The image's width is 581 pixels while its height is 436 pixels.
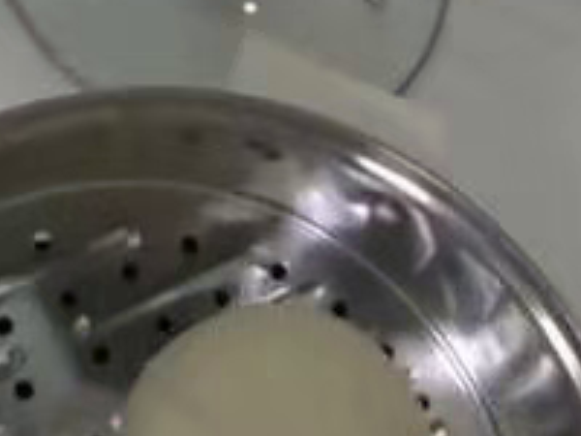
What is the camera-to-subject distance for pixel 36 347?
0.319 meters

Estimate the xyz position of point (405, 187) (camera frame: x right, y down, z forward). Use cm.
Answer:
(3.6, -0.9, 31.1)

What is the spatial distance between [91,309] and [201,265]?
0.042m

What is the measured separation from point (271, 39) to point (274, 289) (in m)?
0.235

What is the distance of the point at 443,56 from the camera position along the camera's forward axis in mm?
582

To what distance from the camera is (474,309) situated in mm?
318

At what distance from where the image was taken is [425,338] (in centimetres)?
33.6

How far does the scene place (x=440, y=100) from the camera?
574 millimetres

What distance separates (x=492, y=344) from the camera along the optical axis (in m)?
0.318

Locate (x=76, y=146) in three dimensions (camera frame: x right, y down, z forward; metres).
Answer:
(-0.068, -0.022, 0.298)

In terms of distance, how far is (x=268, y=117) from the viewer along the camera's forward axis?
0.308 metres

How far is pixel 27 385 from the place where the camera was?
12.50 inches

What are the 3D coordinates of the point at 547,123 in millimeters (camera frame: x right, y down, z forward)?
(155, -57, 595)

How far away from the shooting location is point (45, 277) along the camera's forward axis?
32.4 centimetres
